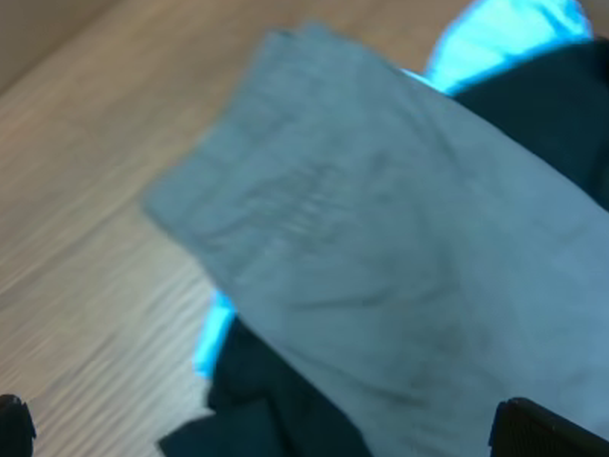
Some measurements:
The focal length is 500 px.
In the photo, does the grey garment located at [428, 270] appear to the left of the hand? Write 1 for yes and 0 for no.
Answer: 0
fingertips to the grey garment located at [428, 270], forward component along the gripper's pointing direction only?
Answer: 280 millimetres ahead.
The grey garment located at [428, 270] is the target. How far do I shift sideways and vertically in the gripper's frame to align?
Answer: Move the gripper 133 millimetres to the right and 113 millimetres down.
